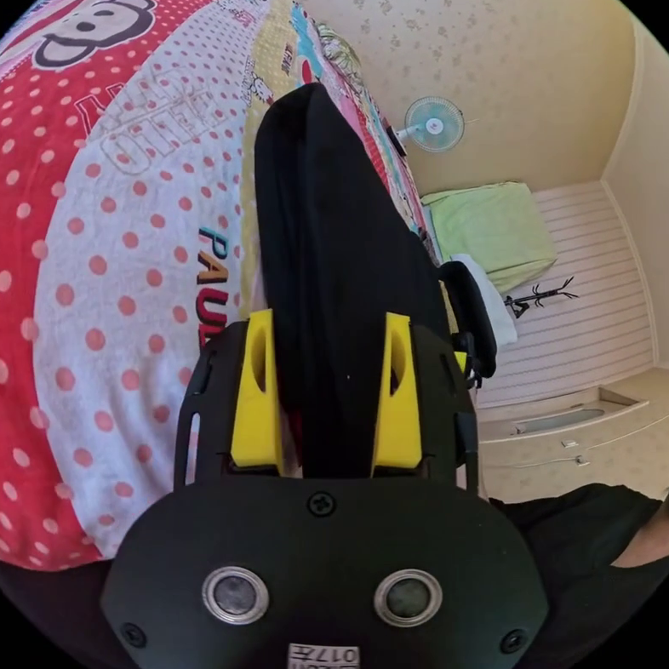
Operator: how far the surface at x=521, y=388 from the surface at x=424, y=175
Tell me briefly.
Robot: Approximately 2.86m.
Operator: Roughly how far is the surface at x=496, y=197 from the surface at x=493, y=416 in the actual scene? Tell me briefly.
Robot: Somewhere around 2.73m.
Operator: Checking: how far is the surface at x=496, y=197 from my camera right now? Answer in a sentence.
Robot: That's 2.18m.
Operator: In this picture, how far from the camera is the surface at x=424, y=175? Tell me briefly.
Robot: Maybe 2.15m.
